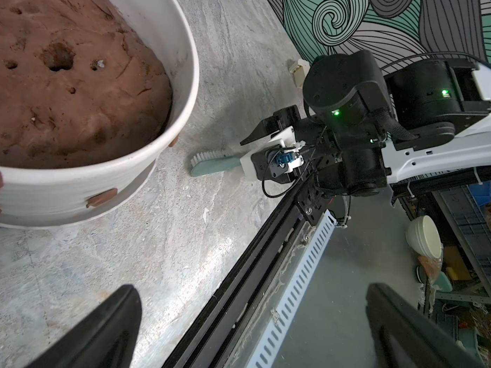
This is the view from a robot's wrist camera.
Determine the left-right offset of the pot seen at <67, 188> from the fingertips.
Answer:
Left: 4.3 in.
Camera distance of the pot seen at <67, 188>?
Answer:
Approximately 5.4 in.
